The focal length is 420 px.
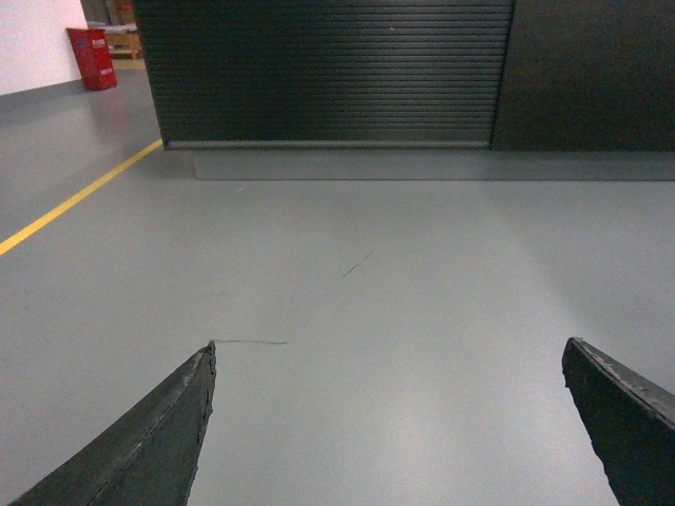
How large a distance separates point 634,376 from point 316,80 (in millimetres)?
1664

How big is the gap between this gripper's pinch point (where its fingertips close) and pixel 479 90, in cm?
168.9

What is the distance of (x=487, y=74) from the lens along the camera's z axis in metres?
1.55

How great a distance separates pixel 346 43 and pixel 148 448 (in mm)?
1661

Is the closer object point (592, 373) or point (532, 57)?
point (592, 373)

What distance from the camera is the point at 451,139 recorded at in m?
1.67

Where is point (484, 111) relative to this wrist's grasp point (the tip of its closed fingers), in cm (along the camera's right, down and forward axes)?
(51.5, -59.5, 151.1)

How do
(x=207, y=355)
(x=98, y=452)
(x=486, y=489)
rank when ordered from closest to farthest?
(x=98, y=452) → (x=207, y=355) → (x=486, y=489)

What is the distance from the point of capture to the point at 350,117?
164.0 cm

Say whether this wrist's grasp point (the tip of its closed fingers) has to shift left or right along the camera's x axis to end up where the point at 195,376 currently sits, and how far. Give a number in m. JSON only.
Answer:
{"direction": "left", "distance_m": 0.041}

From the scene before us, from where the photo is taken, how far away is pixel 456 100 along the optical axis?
1.60m

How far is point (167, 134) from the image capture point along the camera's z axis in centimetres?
168.9

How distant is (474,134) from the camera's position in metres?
1.65

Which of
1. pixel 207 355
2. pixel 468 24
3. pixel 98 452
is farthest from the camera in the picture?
pixel 468 24

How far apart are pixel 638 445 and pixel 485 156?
1.82 m

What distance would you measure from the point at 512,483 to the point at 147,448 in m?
0.75

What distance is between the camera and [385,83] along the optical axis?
1578 mm

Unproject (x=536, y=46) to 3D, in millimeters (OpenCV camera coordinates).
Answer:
(666, -755, 1486)

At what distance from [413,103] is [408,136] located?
0.12m

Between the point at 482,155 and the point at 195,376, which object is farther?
the point at 482,155

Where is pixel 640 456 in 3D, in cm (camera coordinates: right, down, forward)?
(5.3, 3.5, 7.6)

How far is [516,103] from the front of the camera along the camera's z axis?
1582 mm

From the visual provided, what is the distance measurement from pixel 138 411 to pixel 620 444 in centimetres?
9.1

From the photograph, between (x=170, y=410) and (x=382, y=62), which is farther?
(x=382, y=62)

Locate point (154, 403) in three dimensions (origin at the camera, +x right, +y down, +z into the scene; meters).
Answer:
(-0.036, 0.027, 0.080)

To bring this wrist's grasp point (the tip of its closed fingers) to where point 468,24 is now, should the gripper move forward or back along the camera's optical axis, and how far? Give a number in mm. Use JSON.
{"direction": "forward", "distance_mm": 1373}

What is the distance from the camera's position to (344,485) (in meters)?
0.68
